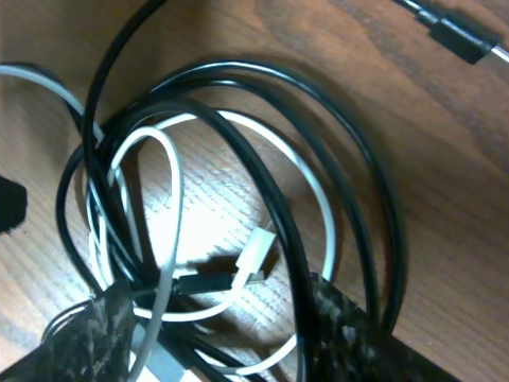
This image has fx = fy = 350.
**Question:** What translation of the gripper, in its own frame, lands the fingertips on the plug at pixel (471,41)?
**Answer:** The gripper should go 0.087 m right, 0.069 m up and 0.052 m forward.

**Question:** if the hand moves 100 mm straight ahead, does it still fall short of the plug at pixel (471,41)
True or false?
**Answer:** False.

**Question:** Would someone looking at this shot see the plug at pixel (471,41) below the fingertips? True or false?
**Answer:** False.

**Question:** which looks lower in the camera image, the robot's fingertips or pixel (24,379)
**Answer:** Pixel (24,379) is lower in the camera image.

